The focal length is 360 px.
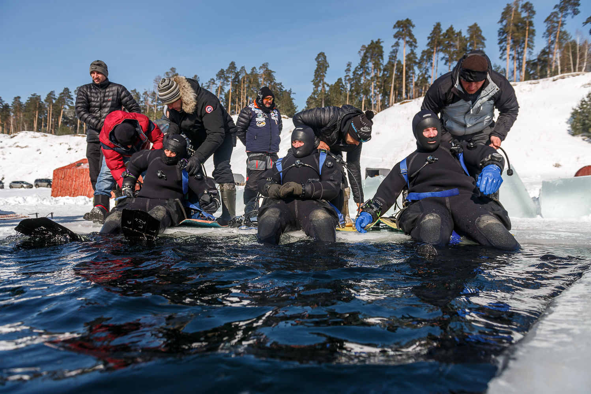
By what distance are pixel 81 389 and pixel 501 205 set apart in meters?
3.91

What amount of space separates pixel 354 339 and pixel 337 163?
3306mm

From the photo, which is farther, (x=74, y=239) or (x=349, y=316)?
(x=74, y=239)

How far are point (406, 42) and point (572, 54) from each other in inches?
894

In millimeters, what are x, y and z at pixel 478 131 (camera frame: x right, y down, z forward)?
(2226, -793, 4422)

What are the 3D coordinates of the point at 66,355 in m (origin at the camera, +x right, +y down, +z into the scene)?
(-0.82, 0.57, 1.30)

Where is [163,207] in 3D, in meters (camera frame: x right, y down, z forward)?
(-1.58, 0.13, 4.36)

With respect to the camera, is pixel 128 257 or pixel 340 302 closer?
pixel 340 302

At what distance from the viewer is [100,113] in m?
5.56

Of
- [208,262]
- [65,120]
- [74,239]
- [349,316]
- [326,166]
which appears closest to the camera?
[349,316]

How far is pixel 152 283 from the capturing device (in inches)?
88.2

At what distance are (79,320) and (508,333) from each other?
1.85m

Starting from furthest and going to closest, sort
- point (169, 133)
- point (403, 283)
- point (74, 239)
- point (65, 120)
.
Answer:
point (65, 120), point (169, 133), point (74, 239), point (403, 283)

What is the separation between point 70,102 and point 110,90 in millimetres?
70685

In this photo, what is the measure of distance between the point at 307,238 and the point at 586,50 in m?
53.7

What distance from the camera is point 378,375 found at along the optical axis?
116 centimetres

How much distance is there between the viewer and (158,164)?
4.59 metres

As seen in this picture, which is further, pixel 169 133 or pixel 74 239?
pixel 169 133

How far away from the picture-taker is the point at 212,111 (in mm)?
5184

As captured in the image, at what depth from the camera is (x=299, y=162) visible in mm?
4324

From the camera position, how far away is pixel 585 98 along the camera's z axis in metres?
22.2

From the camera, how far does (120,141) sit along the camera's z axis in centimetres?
493

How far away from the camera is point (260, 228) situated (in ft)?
12.4
